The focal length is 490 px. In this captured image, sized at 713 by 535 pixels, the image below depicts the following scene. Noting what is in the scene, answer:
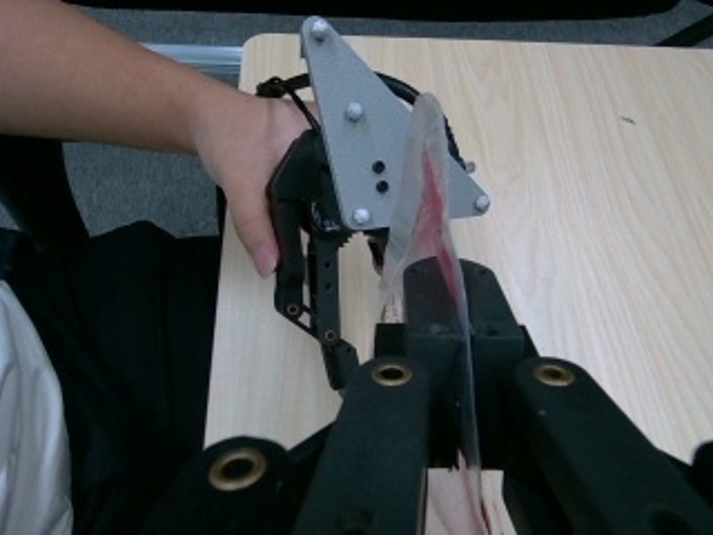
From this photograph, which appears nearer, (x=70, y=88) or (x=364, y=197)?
(x=364, y=197)

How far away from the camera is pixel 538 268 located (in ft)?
1.256

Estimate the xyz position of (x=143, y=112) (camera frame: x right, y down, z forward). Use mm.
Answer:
(-123, -90, 293)

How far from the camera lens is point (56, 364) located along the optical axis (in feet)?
1.293

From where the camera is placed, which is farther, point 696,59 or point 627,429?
point 696,59

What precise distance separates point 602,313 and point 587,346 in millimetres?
33

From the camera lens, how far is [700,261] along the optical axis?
1.268 ft

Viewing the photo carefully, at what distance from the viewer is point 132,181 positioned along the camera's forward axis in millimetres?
1180

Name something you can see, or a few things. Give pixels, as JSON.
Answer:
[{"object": "bag", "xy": [437, 257]}]

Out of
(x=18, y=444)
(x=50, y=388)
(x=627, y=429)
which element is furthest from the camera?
(x=50, y=388)

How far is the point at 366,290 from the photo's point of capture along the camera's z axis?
37.2 cm

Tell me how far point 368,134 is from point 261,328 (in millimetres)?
213

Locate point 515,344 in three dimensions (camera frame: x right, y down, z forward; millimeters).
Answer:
(26, 12, 76)

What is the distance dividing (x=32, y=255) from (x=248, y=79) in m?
0.248

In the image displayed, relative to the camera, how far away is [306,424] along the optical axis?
0.329 m

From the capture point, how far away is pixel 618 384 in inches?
13.40

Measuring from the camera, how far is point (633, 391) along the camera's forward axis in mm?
338

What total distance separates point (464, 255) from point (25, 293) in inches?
14.16
